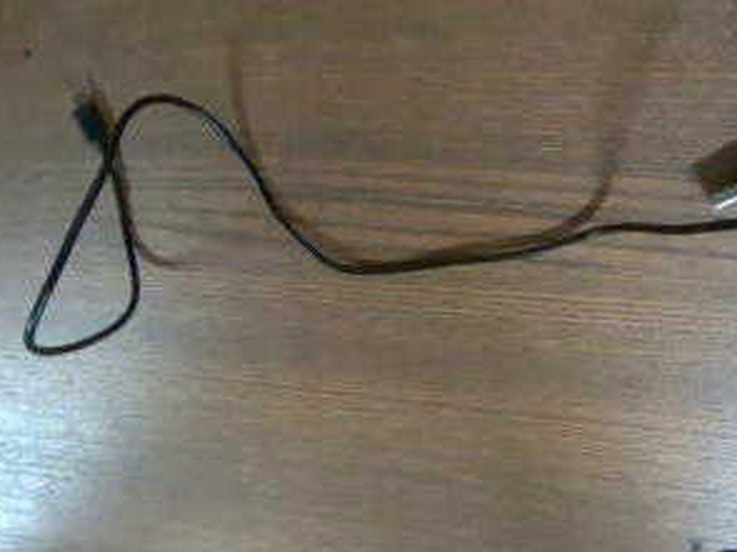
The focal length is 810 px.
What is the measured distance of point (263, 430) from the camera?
1.254 ft

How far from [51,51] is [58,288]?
112 millimetres

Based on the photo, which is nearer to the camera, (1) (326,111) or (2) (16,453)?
(1) (326,111)

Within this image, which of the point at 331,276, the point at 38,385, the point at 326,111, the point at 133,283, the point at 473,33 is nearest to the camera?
the point at 473,33

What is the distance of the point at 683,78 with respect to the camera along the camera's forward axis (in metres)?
0.293

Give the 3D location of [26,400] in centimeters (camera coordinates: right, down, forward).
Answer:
(-17.9, 6.6, 41.3)

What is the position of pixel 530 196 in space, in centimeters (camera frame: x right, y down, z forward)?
(6.2, -3.1, 31.8)

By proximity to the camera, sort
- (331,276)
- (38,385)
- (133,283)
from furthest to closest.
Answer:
(38,385) → (133,283) → (331,276)

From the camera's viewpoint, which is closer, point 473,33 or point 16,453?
point 473,33

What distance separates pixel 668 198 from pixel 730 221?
2.3cm

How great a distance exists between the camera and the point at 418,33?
30.9cm

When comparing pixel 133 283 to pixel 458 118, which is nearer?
pixel 458 118

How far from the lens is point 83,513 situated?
42.8 cm

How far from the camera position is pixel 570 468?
351 mm

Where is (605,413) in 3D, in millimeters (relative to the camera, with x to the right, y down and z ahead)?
(97, 57, 339)

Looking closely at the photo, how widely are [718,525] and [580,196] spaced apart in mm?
152

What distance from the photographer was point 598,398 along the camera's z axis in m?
0.338

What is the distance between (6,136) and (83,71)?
0.054 meters

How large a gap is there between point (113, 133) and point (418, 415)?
0.183 m

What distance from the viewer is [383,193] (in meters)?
0.332

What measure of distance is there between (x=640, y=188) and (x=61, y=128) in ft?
0.807

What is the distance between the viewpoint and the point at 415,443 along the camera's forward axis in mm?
365

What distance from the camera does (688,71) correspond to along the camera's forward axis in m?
0.291
